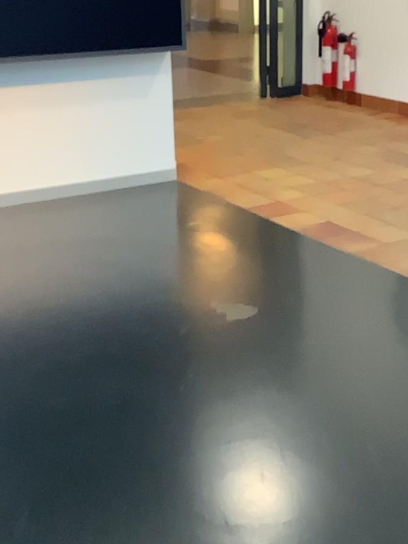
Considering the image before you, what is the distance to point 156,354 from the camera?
145 inches

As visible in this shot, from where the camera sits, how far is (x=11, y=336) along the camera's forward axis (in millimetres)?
3893

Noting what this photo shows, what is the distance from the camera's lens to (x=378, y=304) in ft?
13.5

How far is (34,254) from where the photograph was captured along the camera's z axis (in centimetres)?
479

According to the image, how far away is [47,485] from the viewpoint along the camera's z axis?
2.85 meters

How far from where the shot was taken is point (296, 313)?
4.04 m

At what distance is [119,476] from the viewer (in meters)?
2.89

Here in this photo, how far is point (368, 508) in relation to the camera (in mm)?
2689

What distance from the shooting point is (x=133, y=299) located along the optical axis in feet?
13.8
